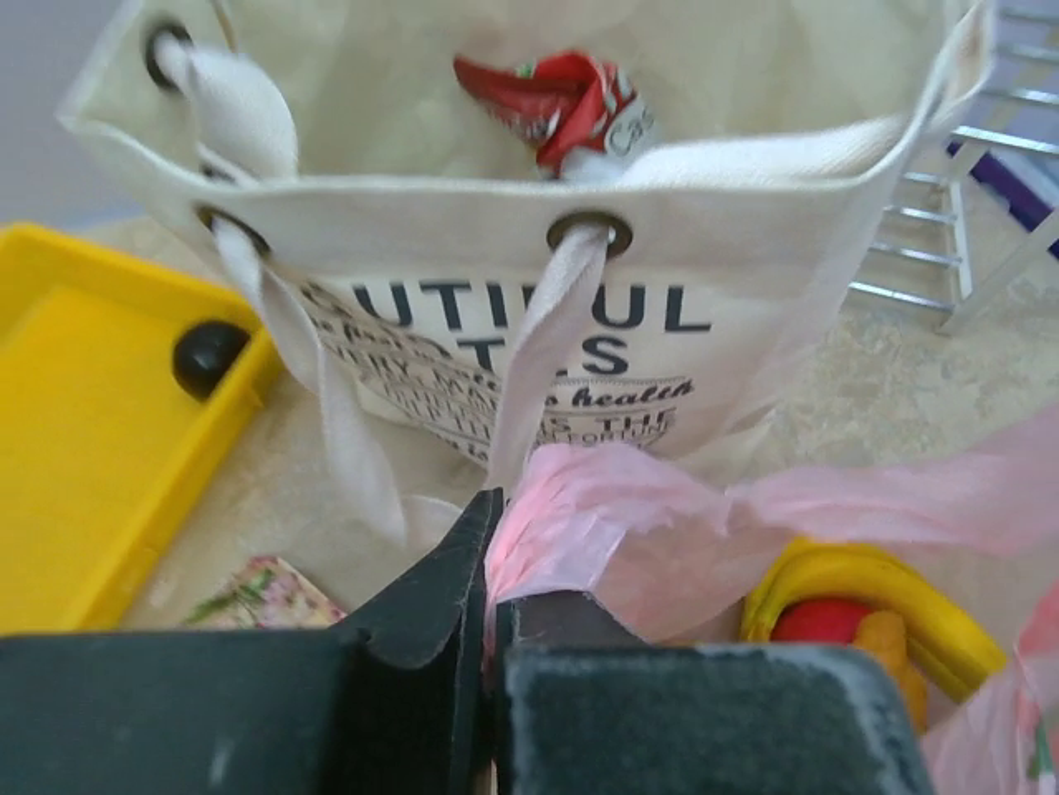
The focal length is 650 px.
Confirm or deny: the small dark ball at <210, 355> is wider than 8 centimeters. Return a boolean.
false
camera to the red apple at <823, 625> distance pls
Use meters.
approx. 0.373 meters
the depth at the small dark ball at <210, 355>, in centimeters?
approx. 47.0 centimeters
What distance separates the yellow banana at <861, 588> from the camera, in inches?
approx. 14.7 inches
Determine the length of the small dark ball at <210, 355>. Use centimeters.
approx. 5.9 centimeters
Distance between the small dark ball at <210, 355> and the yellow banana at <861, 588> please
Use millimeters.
approx. 462 millimeters
